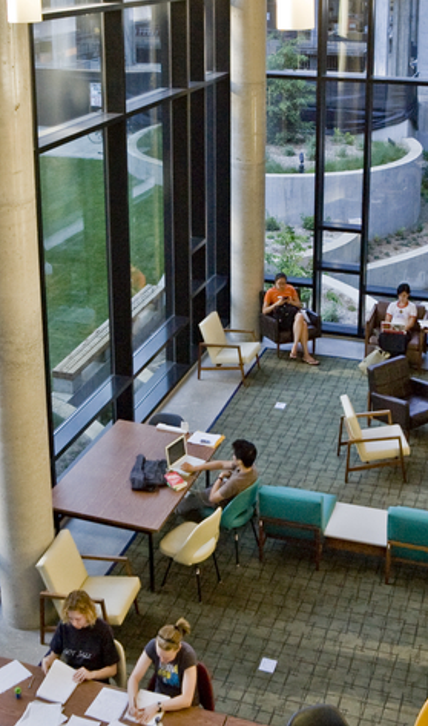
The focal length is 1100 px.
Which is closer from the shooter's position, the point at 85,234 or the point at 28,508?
the point at 28,508

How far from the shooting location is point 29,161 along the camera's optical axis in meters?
6.91

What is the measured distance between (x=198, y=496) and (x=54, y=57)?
3.62 metres

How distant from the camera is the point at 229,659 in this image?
24.7 feet

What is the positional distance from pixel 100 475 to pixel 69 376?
102cm

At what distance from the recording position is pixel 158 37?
10.5 meters

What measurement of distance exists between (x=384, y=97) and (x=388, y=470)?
4.72m

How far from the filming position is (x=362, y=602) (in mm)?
8242

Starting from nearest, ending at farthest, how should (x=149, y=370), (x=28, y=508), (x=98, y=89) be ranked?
(x=28, y=508) < (x=98, y=89) < (x=149, y=370)

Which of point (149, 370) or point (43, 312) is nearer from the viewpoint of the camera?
point (43, 312)

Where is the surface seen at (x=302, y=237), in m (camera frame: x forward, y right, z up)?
(13.44, 1.08, 1.53)

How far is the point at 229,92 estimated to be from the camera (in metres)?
12.6

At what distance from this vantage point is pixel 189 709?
5900 mm

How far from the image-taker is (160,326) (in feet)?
37.9

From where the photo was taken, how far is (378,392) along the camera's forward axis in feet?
35.4

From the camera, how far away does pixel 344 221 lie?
13206mm

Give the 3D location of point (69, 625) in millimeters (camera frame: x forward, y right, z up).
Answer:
(6370, -841, -1530)

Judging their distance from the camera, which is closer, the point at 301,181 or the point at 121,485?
the point at 121,485

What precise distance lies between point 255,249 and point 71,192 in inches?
172

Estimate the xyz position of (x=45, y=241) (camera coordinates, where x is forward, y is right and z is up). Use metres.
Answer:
(8.50, -1.31, 0.94)

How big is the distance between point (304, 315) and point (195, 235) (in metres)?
1.54

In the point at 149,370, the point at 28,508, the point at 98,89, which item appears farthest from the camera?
the point at 149,370

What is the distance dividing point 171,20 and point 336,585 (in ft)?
18.6
